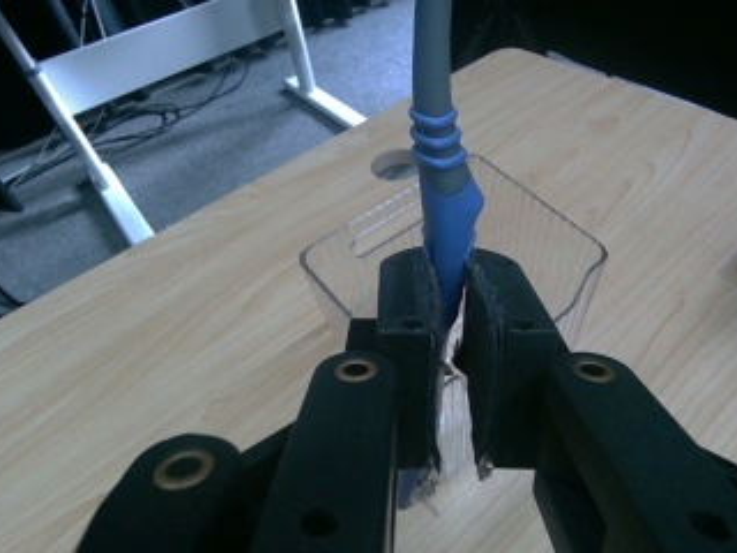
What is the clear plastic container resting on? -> the light wood tabletop
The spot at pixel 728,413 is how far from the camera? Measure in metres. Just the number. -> 0.260
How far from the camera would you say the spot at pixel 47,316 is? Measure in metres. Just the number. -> 0.394
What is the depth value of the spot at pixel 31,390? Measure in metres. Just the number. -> 0.348
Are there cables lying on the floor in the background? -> Yes, there are dark cables on the floor.
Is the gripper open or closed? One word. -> Closed
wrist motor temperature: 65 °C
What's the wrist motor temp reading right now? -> 65 °C
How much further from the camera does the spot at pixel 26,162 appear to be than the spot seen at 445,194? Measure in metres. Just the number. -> 1.746
